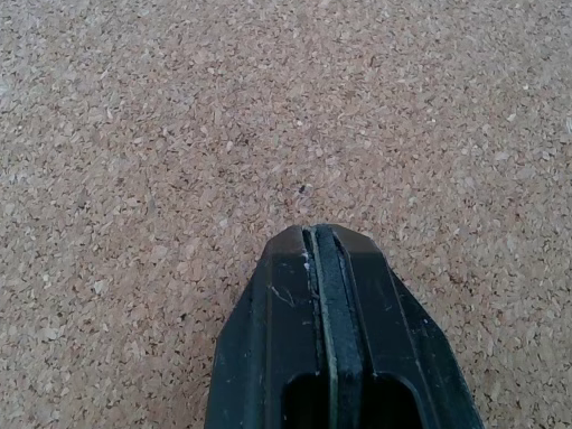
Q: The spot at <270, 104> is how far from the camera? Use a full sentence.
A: Along the camera's viewing axis, the spot at <270, 104> is 0.121 m out.
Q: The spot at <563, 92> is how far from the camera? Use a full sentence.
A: Along the camera's viewing axis, the spot at <563, 92> is 0.128 m out.
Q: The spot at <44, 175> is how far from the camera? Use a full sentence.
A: Along the camera's viewing axis, the spot at <44, 175> is 0.110 m out.
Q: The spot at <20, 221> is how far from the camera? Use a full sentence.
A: Along the camera's viewing axis, the spot at <20, 221> is 0.106 m out.
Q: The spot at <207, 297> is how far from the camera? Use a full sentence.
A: Along the camera's viewing axis, the spot at <207, 297> is 0.102 m out.
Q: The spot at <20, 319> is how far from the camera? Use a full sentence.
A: Along the camera's viewing axis, the spot at <20, 319> is 0.098 m out.
